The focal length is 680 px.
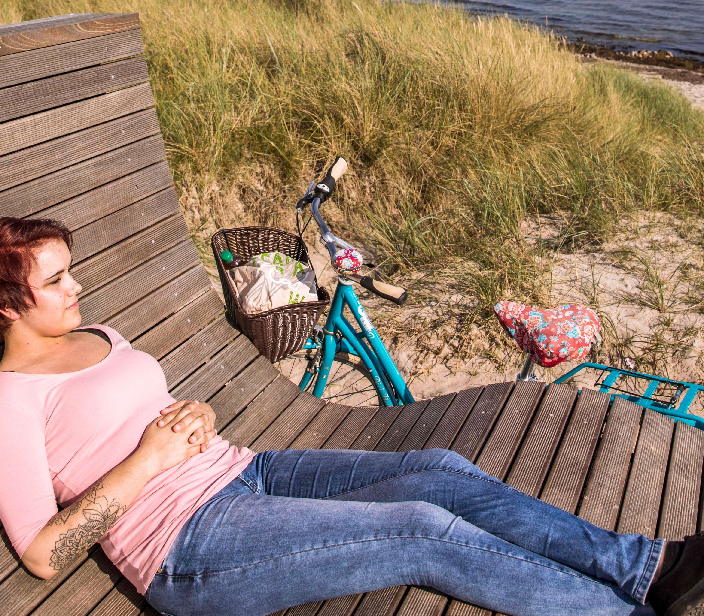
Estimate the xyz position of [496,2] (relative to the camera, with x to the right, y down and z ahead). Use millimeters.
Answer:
(4017, -8508, 19171)

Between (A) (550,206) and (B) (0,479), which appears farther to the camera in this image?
(A) (550,206)

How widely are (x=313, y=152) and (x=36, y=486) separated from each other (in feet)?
13.1

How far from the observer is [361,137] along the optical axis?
5282 mm

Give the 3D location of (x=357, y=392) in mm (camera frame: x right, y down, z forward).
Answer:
(29, 482, 3878)

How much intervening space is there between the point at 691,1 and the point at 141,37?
21628 mm

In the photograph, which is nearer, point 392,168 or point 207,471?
point 207,471

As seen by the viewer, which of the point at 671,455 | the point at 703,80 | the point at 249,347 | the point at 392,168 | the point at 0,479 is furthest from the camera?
the point at 703,80

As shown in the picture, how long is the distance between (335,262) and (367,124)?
2.82 m

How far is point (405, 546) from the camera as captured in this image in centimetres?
173

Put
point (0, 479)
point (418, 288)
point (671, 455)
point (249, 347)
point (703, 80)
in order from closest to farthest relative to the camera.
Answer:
point (0, 479) < point (671, 455) < point (249, 347) < point (418, 288) < point (703, 80)

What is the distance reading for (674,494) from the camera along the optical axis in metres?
2.17

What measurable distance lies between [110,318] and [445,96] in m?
3.91

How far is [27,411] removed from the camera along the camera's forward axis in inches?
69.4

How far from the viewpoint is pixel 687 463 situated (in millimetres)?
2290

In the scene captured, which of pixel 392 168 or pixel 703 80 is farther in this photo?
pixel 703 80

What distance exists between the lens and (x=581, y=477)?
222cm

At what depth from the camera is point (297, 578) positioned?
1730mm

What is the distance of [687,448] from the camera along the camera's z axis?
7.71 feet

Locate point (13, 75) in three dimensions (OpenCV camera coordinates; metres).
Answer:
(-1.09, -0.75, 2.18)

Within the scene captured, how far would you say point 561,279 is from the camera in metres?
4.36

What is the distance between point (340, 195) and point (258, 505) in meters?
3.82

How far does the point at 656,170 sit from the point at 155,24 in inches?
177
